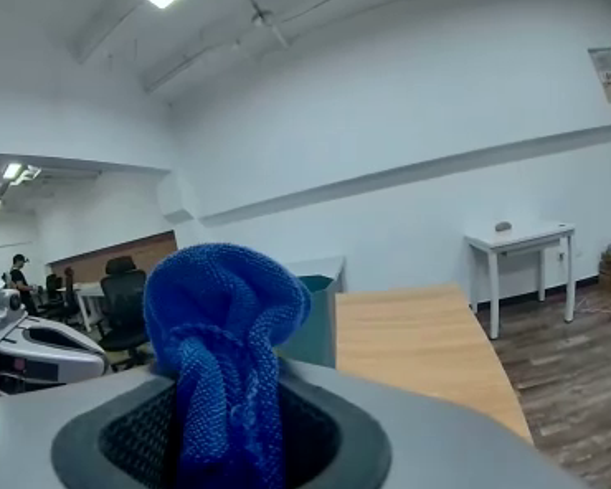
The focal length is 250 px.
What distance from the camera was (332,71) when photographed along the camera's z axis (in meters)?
2.331

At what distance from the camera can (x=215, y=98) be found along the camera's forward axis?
2636mm

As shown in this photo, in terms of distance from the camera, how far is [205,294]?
0.091 m

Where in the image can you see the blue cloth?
[222, 344]

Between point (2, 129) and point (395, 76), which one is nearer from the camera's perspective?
point (2, 129)

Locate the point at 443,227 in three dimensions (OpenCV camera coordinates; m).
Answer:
(1.349, -0.157, 2.454)

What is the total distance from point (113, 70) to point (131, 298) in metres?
2.622

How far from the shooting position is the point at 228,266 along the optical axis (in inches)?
3.72

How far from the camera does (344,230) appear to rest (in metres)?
2.697

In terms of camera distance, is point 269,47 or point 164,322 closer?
point 164,322

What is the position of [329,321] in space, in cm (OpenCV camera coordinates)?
(6.8, 20.1, 66.9)

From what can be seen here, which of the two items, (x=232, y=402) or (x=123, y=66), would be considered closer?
(x=232, y=402)

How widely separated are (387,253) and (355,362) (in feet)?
6.491

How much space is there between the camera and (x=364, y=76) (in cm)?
227.8

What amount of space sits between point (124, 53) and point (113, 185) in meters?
2.244

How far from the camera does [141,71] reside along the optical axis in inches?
85.44

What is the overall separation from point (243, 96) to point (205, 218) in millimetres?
1591

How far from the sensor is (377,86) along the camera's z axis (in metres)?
2.275
